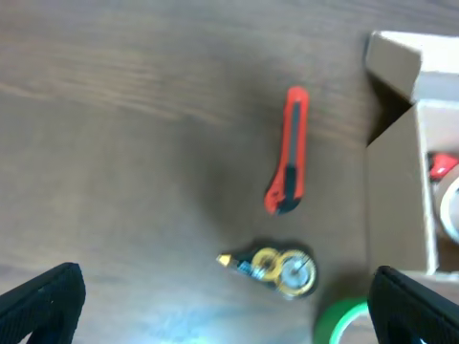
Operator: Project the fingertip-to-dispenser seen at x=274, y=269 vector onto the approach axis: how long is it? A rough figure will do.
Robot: 17cm
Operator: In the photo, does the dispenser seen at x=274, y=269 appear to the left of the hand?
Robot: Nope
